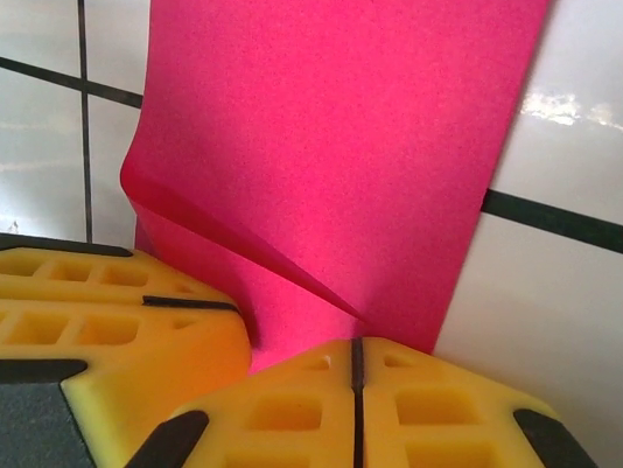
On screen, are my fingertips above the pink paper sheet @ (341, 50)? no
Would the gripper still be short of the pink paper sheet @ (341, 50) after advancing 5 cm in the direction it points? no
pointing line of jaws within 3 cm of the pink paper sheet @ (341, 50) no
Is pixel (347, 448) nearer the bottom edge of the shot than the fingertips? yes
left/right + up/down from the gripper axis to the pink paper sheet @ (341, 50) 0.4 cm left, then 5.8 cm up
